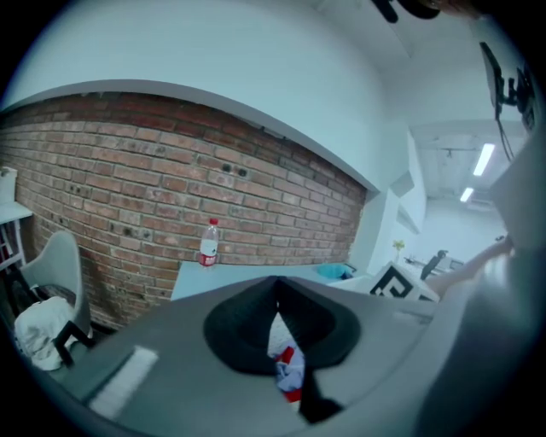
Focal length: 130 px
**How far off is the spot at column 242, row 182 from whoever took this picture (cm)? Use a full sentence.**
The estimated depth of the spot at column 242, row 182 from the camera is 55.9 cm.

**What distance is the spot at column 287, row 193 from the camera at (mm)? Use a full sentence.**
From where the picture was taken, the spot at column 287, row 193 is about 669 mm away.

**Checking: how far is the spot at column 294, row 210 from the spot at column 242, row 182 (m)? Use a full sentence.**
As the crow flies, the spot at column 294, row 210 to the spot at column 242, row 182 is 0.318 m.

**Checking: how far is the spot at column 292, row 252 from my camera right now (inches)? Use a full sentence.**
The camera sees the spot at column 292, row 252 at a depth of 29.4 in.

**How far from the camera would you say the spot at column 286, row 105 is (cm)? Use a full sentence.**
Along the camera's viewing axis, the spot at column 286, row 105 is 44.2 cm out.

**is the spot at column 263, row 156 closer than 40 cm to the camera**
No

